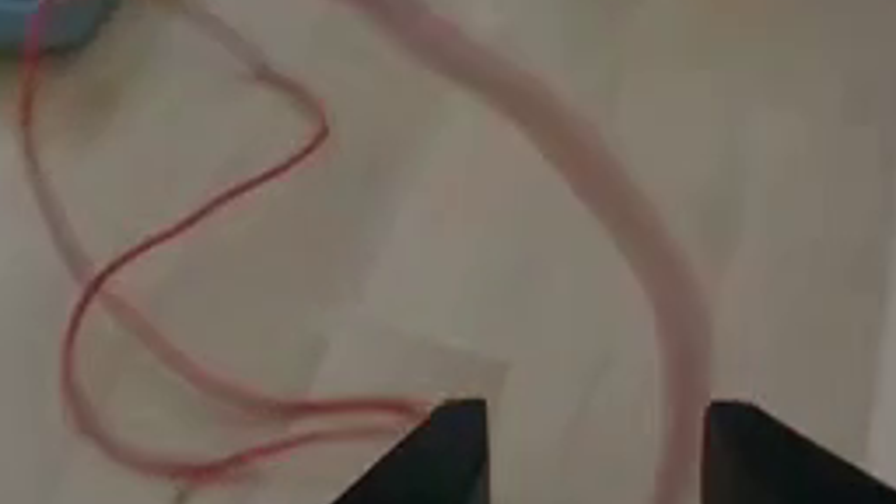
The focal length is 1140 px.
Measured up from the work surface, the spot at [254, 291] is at zero centimetres.
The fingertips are fourteen centimetres off the work surface.
